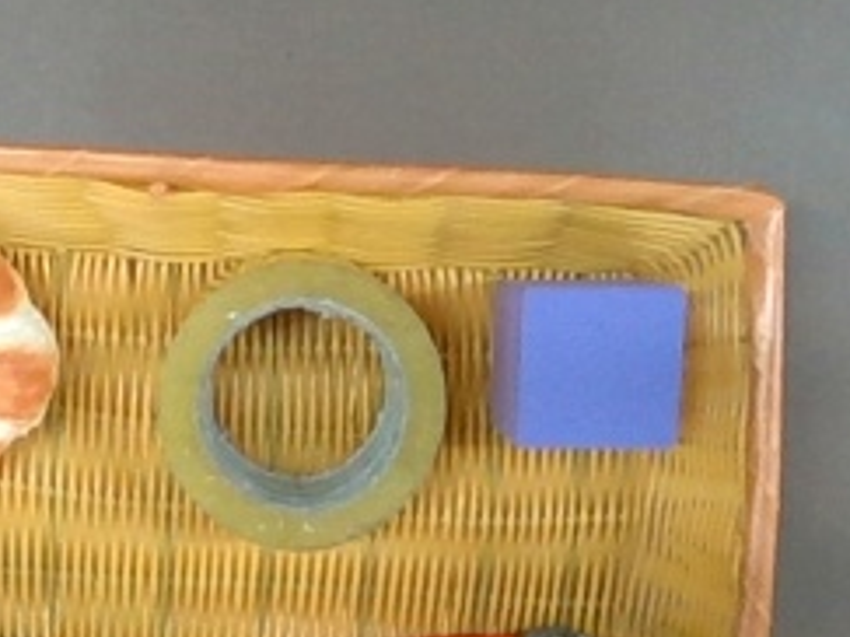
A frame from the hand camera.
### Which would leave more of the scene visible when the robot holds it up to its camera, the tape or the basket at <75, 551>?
The tape.

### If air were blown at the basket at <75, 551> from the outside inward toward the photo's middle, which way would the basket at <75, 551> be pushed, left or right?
Right.

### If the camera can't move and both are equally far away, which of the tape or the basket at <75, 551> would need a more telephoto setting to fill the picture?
The tape.

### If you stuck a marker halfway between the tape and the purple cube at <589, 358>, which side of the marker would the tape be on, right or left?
Left.

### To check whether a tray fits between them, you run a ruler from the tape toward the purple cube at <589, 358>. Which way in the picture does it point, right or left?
Right.

